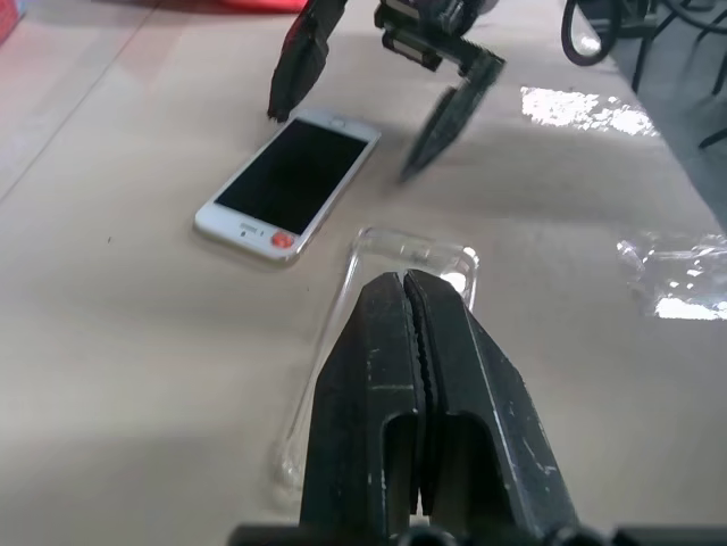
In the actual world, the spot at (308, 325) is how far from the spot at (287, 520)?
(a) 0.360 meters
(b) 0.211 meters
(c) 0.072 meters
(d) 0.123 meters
c
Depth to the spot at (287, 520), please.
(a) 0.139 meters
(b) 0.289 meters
a
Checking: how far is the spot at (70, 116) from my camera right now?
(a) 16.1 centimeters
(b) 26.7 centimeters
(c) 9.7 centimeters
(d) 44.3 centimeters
b
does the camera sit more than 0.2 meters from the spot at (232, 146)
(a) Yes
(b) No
a
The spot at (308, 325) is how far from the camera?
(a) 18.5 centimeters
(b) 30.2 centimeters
a
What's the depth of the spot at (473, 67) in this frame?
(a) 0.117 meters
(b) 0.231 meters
b
